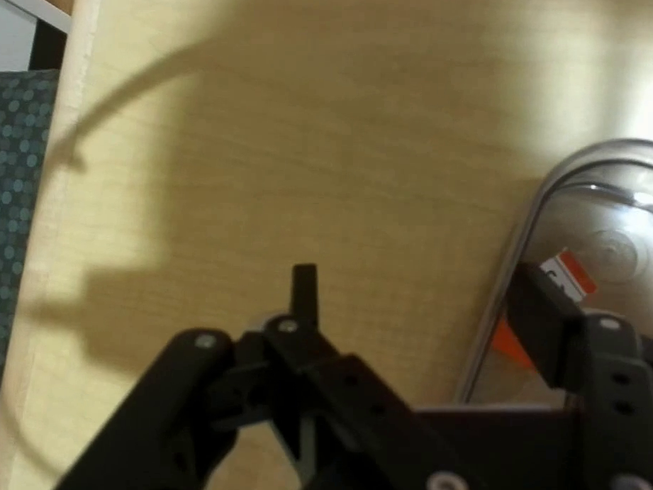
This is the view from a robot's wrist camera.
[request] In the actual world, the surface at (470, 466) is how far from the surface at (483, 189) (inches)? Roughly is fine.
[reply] 6 in
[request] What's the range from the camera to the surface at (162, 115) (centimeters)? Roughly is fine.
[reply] 24 cm
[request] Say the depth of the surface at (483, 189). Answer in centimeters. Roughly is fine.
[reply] 21 cm
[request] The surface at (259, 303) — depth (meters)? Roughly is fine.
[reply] 0.23 m
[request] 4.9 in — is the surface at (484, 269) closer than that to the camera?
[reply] no
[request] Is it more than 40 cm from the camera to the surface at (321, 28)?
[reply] no
